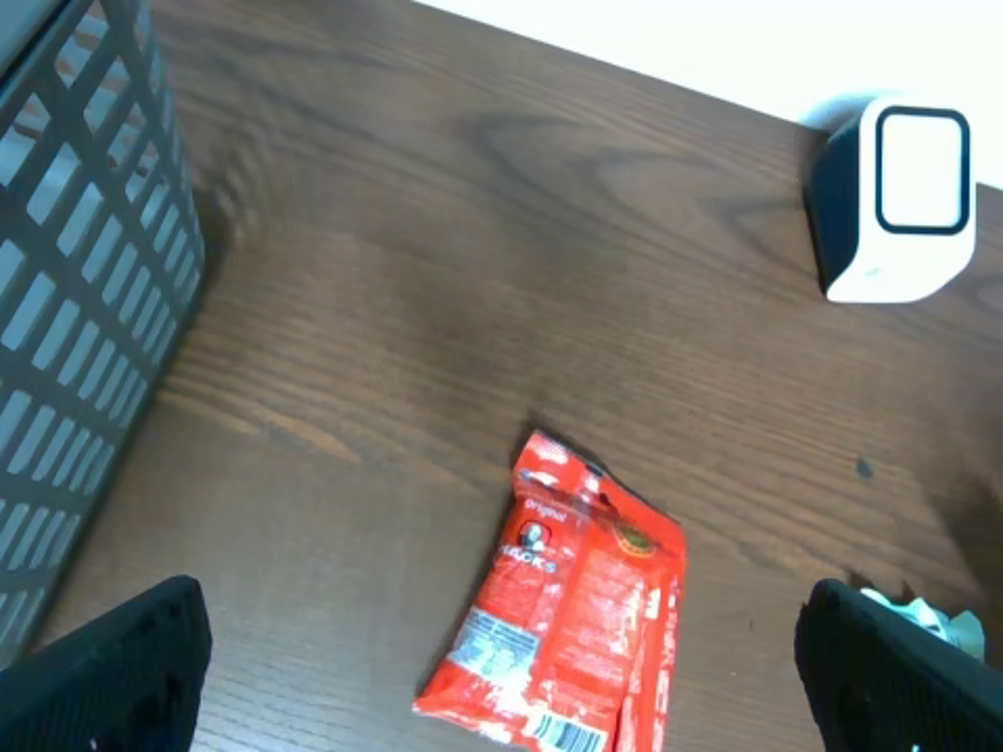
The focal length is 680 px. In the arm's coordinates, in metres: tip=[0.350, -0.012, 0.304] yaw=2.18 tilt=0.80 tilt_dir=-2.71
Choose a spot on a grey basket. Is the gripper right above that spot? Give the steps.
Grey basket: at (17, 251)
Going straight down, the gripper lands at: (395, 609)
Offset right in the image ≈ -0.128 m
Offset up in the image ≈ 0.099 m
Image right, in the arm's axes = (cos(yaw), sin(yaw)) = (cos(2.18), sin(2.18)) = (-0.572, 0.820)
Image up, in the arm's axes = (-sin(yaw), cos(yaw)) = (-0.820, -0.572)
Move = offset right × image right + offset up × image up = -0.128 × (-0.572, 0.820) + 0.099 × (-0.820, -0.572) = (-0.008, -0.162) m
Goal = tip + move = (0.350, -0.012) + (-0.008, -0.162) = (0.342, -0.174) m
Distance to move = √((-0.008)² + (-0.162)²) = 0.162 m
Lined up (within 0.02 m)? 0.162 ≥ 0.02, so no
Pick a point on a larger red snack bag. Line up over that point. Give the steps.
Larger red snack bag: at (556, 671)
Going straight down, the gripper lands at: (395, 609)
Offset right in the image ≈ 0.086 m
Offset up in the image ≈ -0.031 m
Image right, in the arm's axes = (cos(yaw), sin(yaw)) = (cos(2.18), sin(2.18)) = (-0.572, 0.820)
Image up, in the arm's axes = (-sin(yaw), cos(yaw)) = (-0.820, -0.572)
Move = offset right × image right + offset up × image up = 0.086 × (-0.572, 0.820) + (-0.031) × (-0.820, -0.572) = (-0.024, 0.088) m
Goal = tip + move = (0.350, -0.012) + (-0.024, 0.088) = (0.326, 0.076) m
Distance to move = √((-0.024)² + 0.088²) = 0.091 m
Lined up already (within 0.02 m)? 0.091 ≥ 0.02, so no
